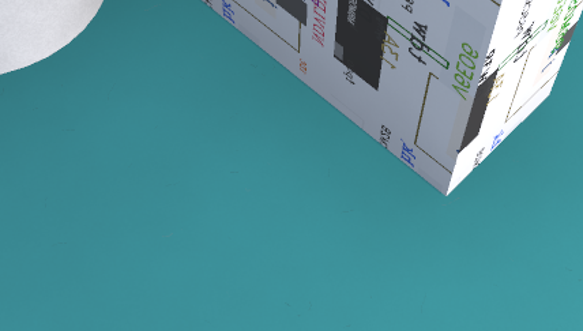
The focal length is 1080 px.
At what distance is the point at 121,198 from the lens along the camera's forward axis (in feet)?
1.047

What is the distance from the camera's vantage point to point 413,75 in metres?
0.290

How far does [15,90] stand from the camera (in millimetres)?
338

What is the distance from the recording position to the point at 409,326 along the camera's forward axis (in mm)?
300

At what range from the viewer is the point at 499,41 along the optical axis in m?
0.260

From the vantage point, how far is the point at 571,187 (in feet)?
1.061
